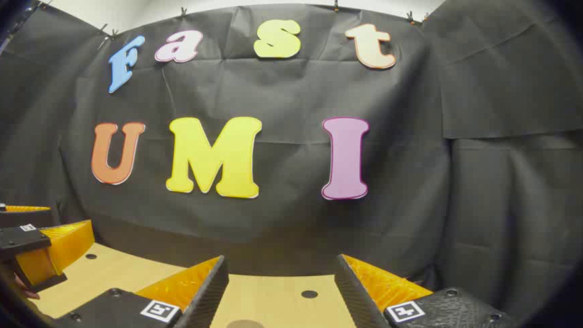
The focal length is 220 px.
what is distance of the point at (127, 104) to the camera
Approximately 68.0 centimetres.

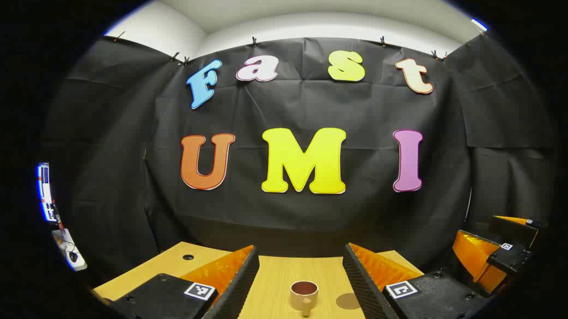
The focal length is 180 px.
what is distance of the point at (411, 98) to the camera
Approximately 65.2 centimetres.

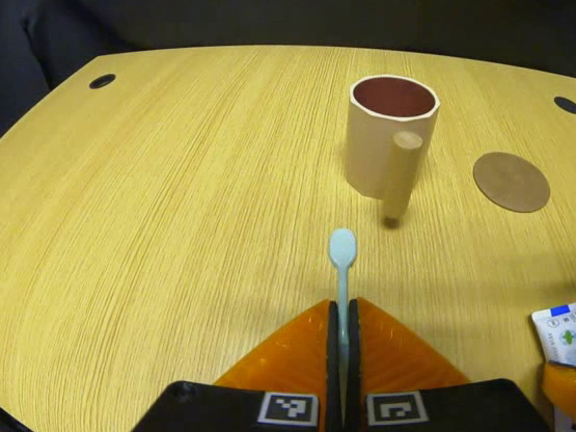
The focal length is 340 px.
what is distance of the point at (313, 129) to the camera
Approximately 39.5 centimetres.

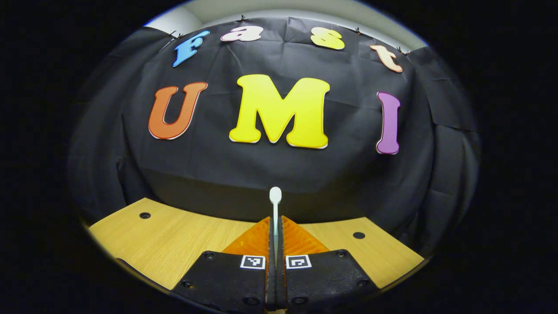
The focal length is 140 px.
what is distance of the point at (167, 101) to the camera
Approximately 41.5 centimetres.

